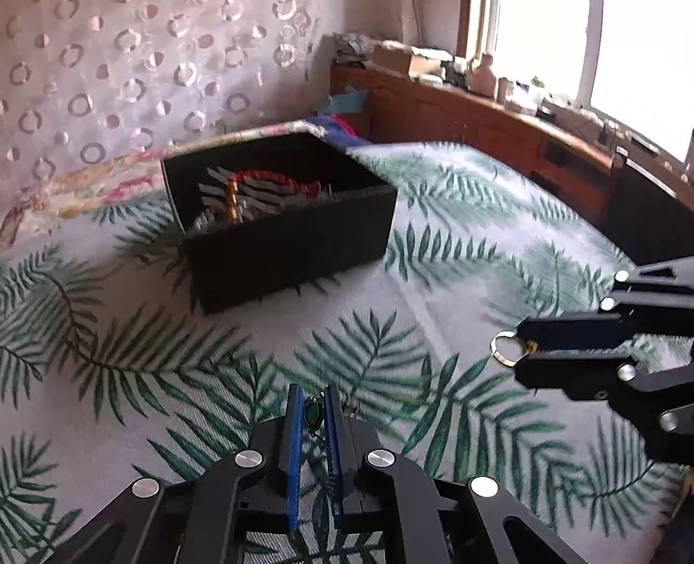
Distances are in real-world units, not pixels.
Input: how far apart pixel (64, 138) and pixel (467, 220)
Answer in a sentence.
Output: As the crow flies, pixel (64, 138) to pixel (467, 220) is 2.065 m.
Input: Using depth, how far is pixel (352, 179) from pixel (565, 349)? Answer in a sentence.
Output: Pixel (352, 179) and pixel (565, 349) are 0.171 m apart.
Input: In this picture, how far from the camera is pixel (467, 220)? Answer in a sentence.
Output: The distance between the lens and pixel (467, 220) is 0.286 m.
